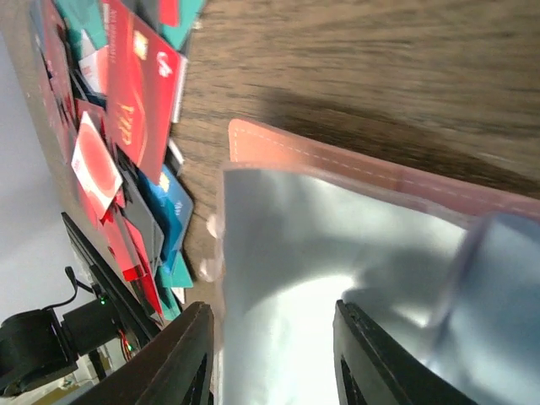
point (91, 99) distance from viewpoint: 25 centimetres.
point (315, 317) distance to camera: 10 centimetres.
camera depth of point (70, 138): 29 centimetres.
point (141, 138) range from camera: 19 centimetres.
